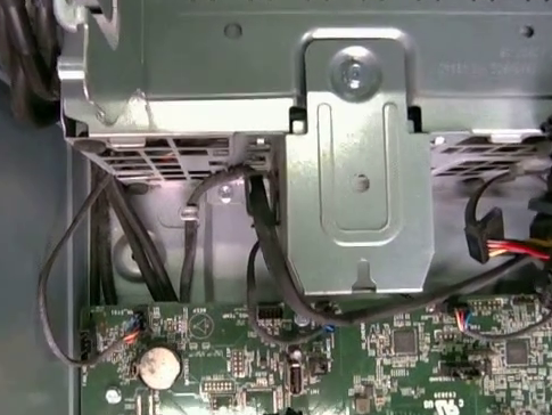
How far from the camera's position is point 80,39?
0.089m

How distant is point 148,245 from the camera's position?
0.751 ft

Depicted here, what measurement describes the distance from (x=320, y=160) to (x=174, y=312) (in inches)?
4.55

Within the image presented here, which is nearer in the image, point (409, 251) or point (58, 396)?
point (409, 251)

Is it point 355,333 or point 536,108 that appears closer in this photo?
point 536,108

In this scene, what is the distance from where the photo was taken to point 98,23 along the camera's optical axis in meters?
0.097

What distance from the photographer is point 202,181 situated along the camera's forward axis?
23.3cm

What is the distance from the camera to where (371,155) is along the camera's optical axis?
152mm

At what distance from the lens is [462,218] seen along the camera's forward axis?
254 millimetres

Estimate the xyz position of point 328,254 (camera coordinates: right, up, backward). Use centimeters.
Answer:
(1.7, -1.5, -14.6)

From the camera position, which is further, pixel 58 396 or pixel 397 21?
pixel 58 396

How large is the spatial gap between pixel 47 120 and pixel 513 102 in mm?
170

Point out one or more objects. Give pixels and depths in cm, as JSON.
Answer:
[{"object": "metal drive cage", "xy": [359, 165], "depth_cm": 15.1}, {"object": "coin battery", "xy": [156, 361], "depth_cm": 20.9}]

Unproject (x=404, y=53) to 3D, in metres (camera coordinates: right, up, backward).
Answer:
(0.043, 0.051, -0.158)

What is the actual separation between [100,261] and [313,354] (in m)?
0.120

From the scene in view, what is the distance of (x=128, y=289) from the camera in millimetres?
233

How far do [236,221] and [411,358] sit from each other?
4.47 inches

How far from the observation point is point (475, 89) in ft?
0.523
